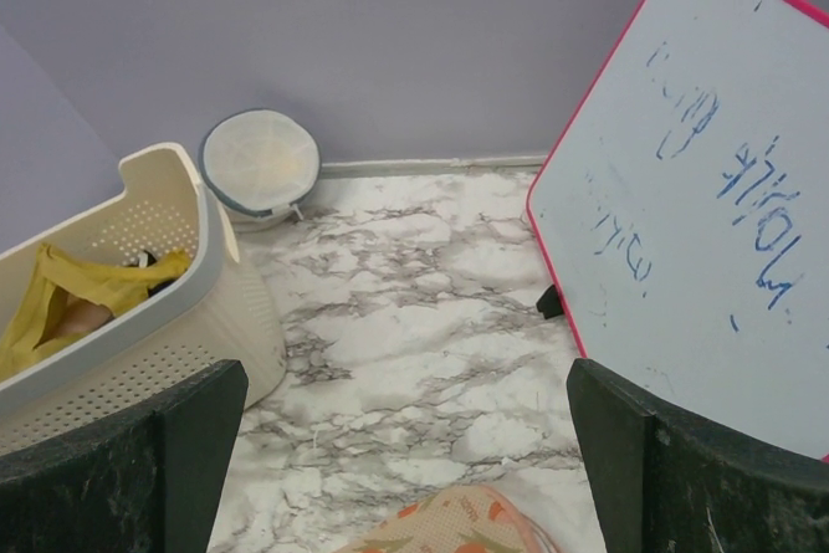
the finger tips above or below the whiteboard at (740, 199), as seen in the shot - below
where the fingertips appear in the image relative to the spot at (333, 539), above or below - above
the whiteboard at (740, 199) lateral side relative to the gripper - right
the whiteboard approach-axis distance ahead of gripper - 0.20 m
